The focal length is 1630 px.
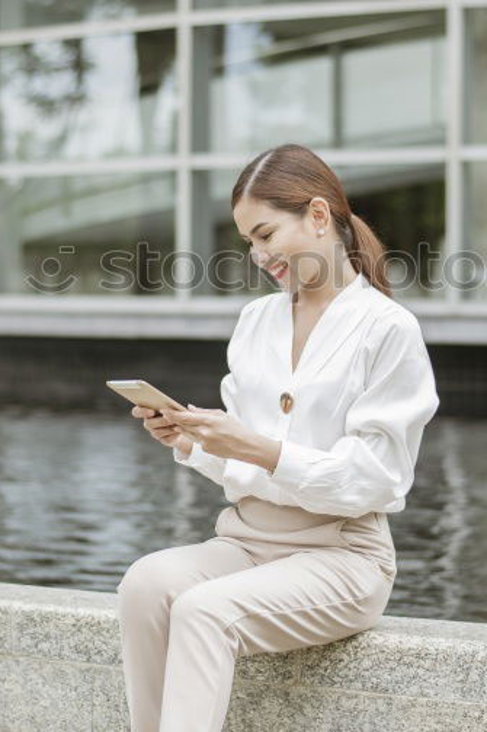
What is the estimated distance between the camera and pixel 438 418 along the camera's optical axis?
13.2 meters

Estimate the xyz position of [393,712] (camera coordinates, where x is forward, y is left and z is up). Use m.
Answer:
(3.88, -0.35, -0.81)

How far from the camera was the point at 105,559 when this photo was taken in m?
7.01

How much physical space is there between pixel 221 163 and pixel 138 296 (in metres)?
1.59

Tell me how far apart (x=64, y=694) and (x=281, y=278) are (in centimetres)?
120

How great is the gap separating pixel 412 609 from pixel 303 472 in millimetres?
2435

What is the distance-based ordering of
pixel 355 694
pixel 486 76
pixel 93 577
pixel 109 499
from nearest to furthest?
1. pixel 355 694
2. pixel 93 577
3. pixel 109 499
4. pixel 486 76

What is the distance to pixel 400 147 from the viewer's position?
15701 millimetres

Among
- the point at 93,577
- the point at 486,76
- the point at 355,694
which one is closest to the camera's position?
the point at 355,694

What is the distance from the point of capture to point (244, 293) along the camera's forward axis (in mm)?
15910

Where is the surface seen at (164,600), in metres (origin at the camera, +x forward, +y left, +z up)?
(3.74, 0.18, -0.53)

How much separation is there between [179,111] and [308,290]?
1252 centimetres

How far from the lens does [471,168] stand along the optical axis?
15366 millimetres

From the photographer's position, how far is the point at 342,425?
3.92m

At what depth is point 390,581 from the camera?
401cm

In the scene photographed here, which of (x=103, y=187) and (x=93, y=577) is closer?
(x=93, y=577)

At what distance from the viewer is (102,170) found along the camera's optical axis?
16.8 metres

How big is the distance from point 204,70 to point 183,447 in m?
12.8

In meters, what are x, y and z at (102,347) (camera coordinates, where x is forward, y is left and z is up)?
(16.28, 1.40, 0.19)

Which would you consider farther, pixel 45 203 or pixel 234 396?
pixel 45 203

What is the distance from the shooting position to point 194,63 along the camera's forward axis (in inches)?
642

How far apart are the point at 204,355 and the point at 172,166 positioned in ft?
6.65

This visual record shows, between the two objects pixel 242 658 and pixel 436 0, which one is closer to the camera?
pixel 242 658
